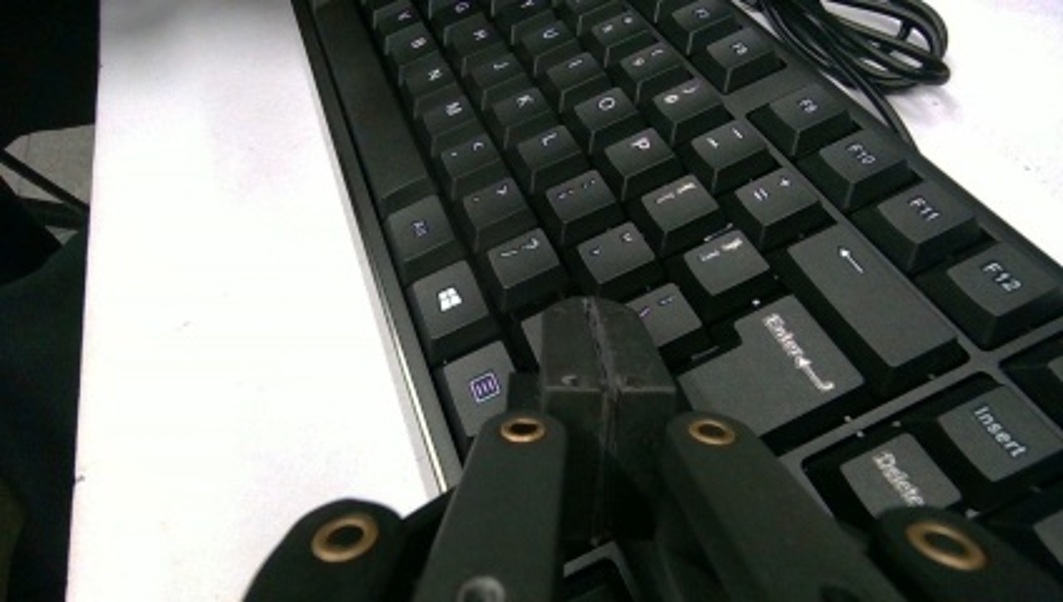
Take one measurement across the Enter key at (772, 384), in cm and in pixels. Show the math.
Physical span ~ 2.0 cm
Edge pixels: (740, 346), (813, 432)
Span in pixels = sqrt((813 - 740)**2 + (432 - 346)**2) = 113 px
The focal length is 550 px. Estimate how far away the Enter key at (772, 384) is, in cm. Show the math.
Depth = focal length * physical span / span in pixels = 550 * 2.0 / 113 = 9.7 cm
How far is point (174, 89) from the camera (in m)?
0.224
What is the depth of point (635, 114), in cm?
14.3
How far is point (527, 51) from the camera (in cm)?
16.6
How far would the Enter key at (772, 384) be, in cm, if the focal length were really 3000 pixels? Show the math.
Depth = focal length * physical span / span in pixels = 3000 * 2.0 / 113 = 53.1 cm
